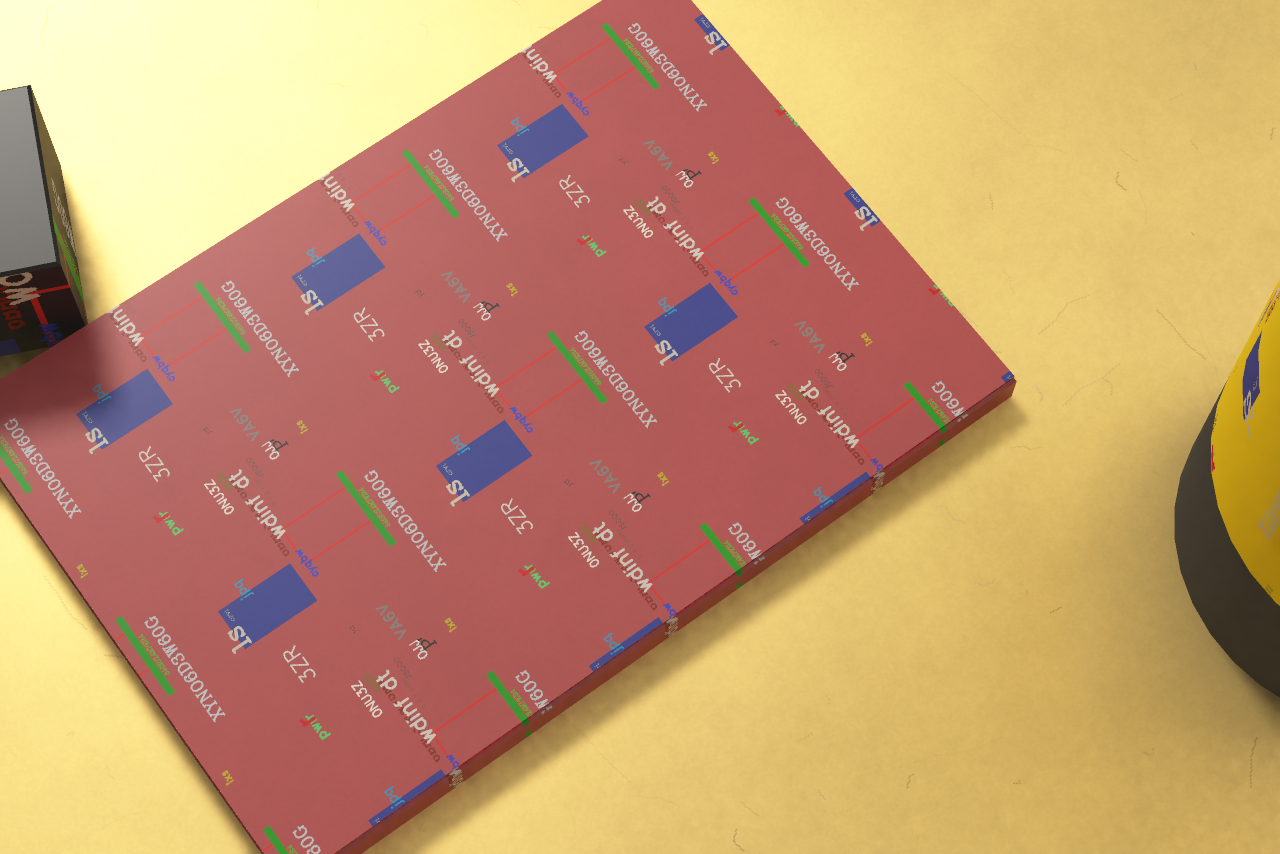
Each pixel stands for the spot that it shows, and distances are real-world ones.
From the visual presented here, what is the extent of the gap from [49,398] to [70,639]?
0.054 m

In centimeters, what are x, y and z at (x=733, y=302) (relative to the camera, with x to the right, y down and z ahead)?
(2.1, -2.8, 62.1)

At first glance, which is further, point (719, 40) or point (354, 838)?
point (719, 40)

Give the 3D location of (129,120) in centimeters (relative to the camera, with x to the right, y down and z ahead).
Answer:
(-11.9, -7.1, 64.8)

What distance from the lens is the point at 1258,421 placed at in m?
0.536

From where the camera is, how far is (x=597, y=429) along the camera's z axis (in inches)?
23.98

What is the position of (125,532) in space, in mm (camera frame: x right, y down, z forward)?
(-111, 23, 598)

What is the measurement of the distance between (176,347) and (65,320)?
0.025 m

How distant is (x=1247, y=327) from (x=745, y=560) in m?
0.131

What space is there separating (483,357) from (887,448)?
0.299ft

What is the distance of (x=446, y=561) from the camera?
23.50 inches

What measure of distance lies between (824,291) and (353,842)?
16.1 cm

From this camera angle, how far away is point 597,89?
2.105 feet

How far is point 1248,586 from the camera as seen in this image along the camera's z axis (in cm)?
57.1

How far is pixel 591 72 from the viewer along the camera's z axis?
64.3 centimetres

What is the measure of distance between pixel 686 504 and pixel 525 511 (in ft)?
0.114

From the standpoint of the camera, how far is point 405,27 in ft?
2.160

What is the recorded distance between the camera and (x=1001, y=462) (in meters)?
0.618

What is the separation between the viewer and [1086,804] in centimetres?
58.8

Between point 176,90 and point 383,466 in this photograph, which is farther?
point 176,90

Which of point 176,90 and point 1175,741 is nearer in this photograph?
point 1175,741
